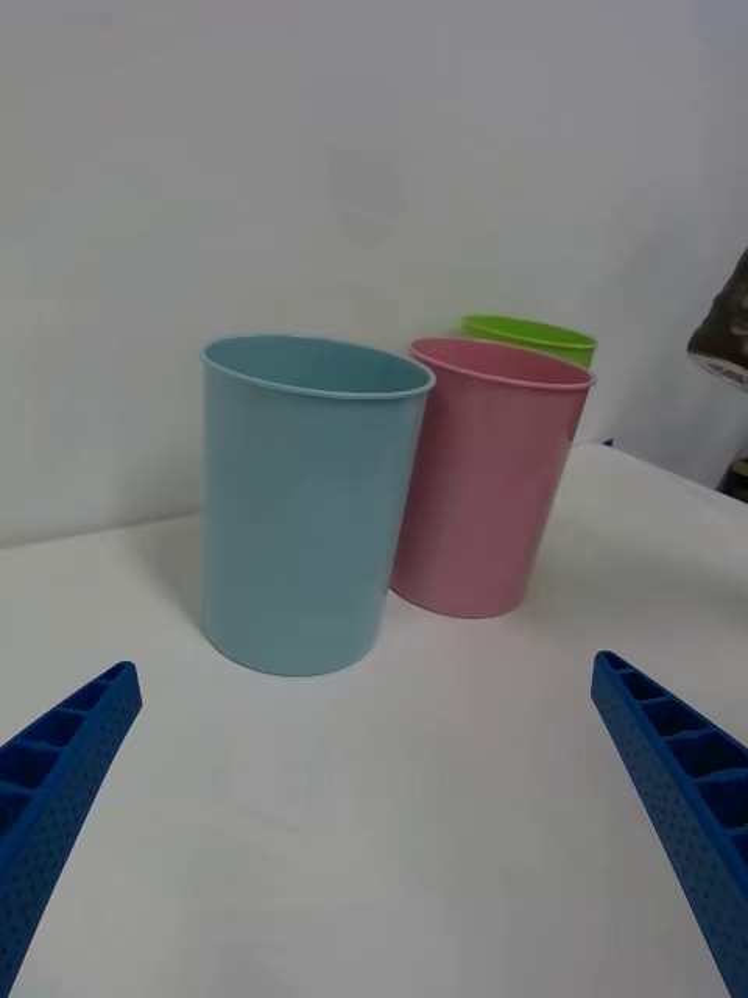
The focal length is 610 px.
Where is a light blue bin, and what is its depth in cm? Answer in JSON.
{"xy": [304, 476], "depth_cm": 36.4}
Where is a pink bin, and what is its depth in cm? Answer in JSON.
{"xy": [494, 445], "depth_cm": 45.9}
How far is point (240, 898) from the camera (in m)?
0.28
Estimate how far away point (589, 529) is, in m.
0.71
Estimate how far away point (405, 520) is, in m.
0.52
